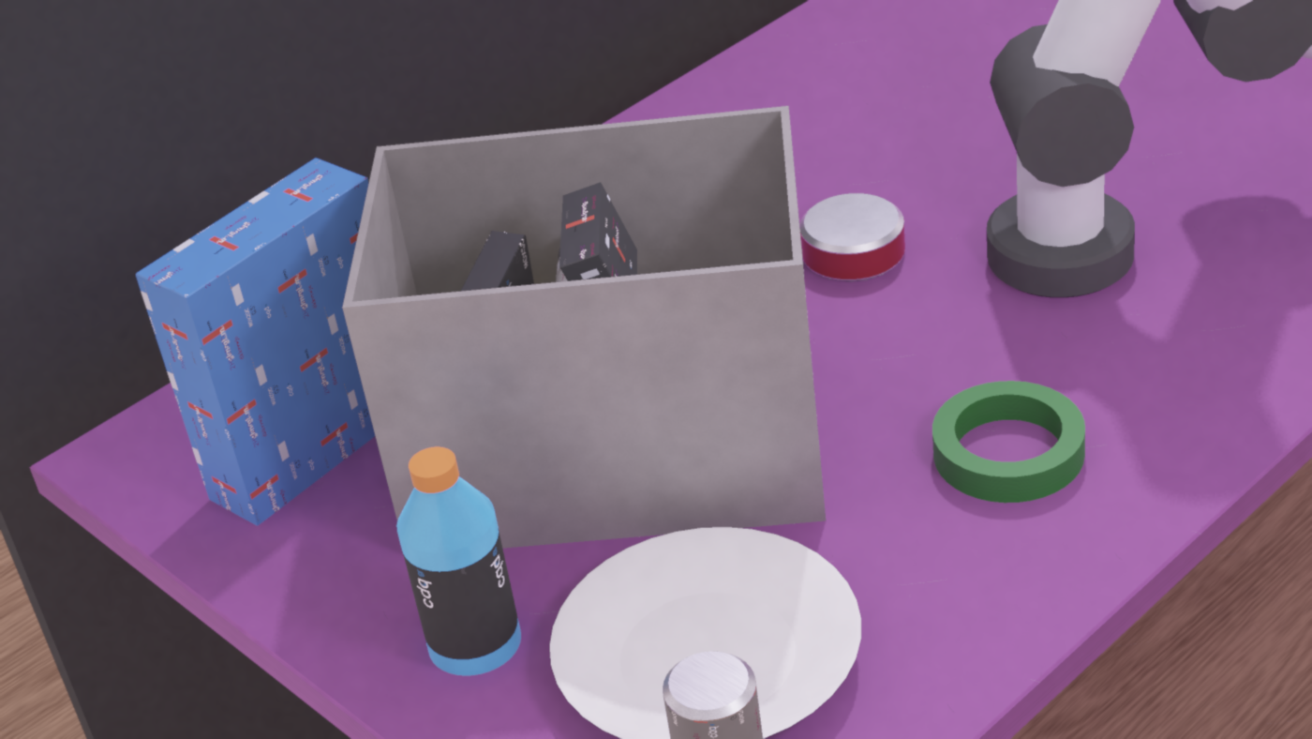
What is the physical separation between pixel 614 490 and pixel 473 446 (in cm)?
10.3

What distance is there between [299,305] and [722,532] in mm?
345

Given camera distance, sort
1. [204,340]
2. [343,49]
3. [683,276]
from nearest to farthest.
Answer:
[683,276] < [204,340] < [343,49]

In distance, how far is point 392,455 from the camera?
1.432 m

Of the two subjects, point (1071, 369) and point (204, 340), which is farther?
point (1071, 369)

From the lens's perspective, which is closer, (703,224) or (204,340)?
(204,340)

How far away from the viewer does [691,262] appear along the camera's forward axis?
1.569 m

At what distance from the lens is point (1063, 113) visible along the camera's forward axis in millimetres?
1546

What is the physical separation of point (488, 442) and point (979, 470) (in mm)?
342

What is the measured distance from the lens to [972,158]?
5.958ft

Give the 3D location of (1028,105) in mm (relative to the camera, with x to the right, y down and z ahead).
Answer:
(277, -196, 1547)

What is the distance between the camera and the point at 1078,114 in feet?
5.077

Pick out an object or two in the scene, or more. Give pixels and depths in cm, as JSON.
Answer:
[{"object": "bottle", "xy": [456, 568], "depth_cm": 132.9}, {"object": "can", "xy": [852, 237], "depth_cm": 167.9}]

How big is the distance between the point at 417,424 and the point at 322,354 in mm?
148

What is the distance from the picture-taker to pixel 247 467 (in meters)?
1.507

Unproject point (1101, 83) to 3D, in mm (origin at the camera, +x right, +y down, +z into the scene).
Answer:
(329, -211, 1539)

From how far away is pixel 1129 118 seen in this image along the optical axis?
1553 mm

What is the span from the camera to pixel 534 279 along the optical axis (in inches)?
62.16
